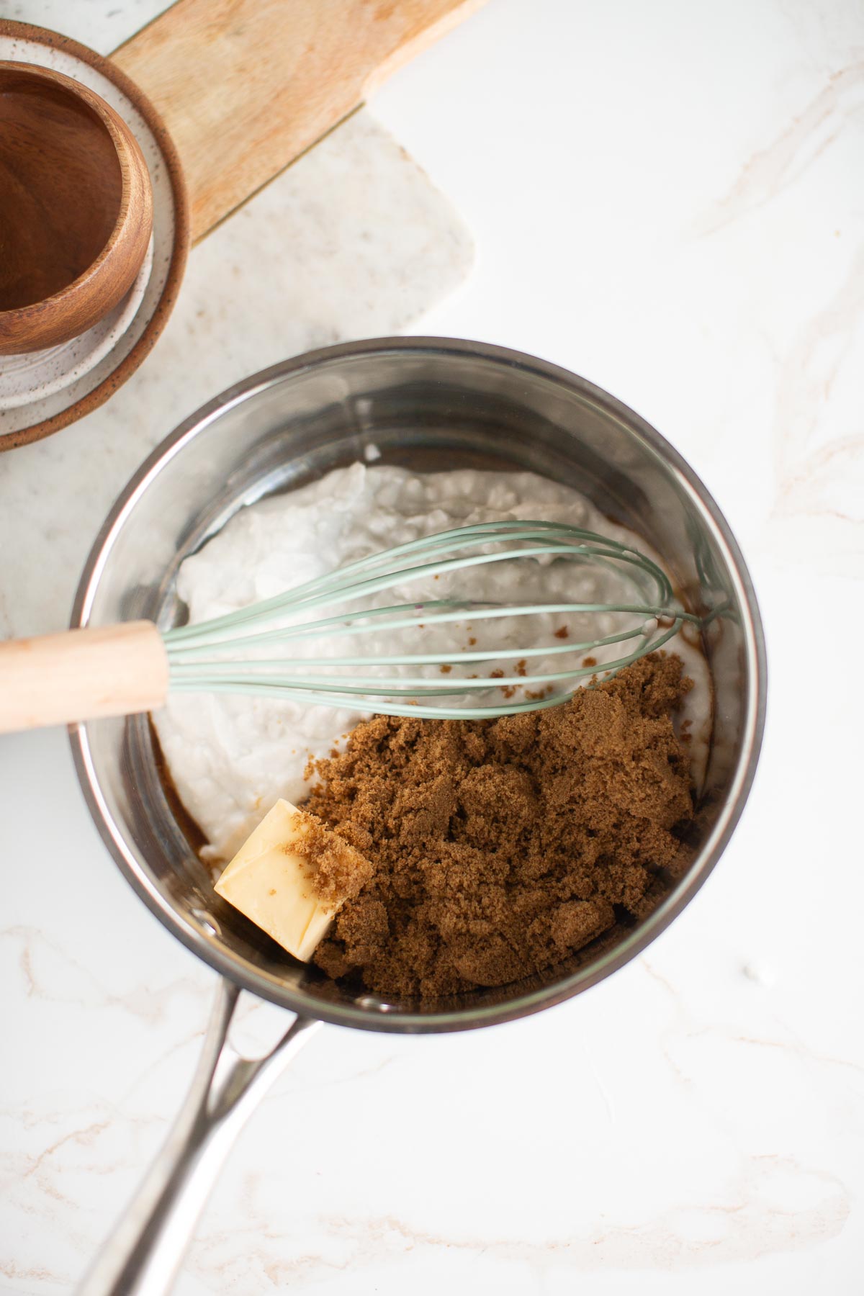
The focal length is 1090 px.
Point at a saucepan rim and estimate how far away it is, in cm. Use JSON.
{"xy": [630, 939], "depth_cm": 29.2}
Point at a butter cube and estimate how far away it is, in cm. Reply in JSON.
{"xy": [293, 878], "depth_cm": 32.4}
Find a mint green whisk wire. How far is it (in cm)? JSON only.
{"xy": [389, 572], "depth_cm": 34.0}
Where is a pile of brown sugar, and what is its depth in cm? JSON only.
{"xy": [505, 832], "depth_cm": 32.8}
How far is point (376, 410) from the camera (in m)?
0.358
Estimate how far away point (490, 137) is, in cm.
39.5
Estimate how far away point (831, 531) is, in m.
0.396
